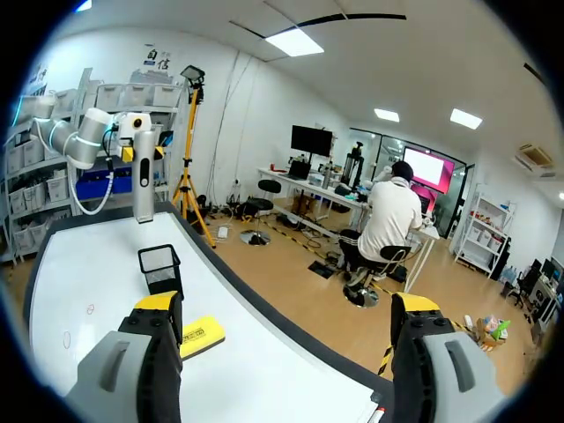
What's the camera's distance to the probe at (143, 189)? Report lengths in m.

0.285 meters

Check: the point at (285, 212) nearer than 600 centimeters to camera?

yes

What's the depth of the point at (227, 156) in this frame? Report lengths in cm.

272.9 centimeters

